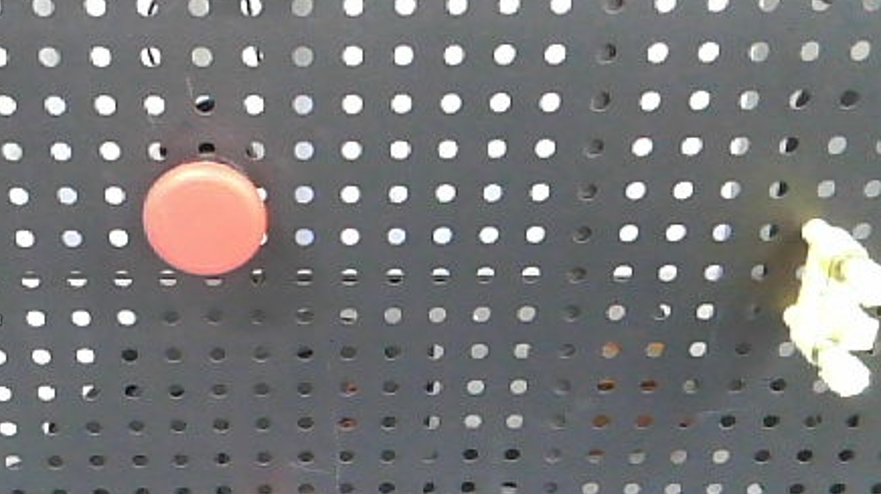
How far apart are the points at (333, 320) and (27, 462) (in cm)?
13.1
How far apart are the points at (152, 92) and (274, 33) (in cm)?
4.3
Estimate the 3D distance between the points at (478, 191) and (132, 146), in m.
0.114
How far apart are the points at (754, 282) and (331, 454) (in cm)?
16.6
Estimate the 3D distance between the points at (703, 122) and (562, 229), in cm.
5.7
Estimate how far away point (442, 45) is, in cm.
30.9
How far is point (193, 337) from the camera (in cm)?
35.7
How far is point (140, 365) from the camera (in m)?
0.361
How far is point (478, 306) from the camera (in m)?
0.350
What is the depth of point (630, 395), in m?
0.372
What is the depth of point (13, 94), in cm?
31.6
